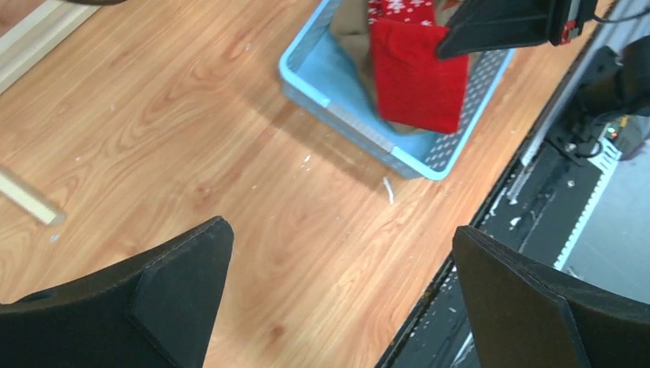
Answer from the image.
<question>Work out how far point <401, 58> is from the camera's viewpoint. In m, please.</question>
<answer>The camera is 0.323 m from point <401, 58>.</answer>
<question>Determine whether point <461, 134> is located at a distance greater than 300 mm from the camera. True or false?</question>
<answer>True.</answer>
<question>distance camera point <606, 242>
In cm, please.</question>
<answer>Roughly 53.5 cm from the viewpoint.</answer>
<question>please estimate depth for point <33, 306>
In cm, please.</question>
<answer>The depth is 6.6 cm.</answer>
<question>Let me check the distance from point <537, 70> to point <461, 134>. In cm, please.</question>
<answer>I get 23.3 cm.</answer>
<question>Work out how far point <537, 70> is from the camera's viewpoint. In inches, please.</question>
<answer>21.9 in.</answer>
